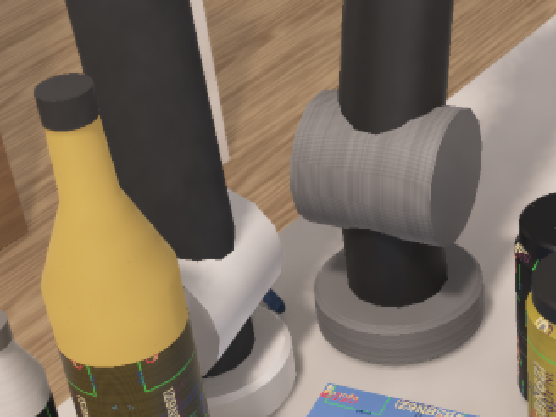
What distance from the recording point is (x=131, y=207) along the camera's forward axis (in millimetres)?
684

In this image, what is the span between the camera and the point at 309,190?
33.75 inches

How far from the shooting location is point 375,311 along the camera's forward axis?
895mm

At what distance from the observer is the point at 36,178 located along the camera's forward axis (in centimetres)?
253.3

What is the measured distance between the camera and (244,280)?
0.830m

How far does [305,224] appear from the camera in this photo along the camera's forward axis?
1.063m

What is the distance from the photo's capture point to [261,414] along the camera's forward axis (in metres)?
0.858
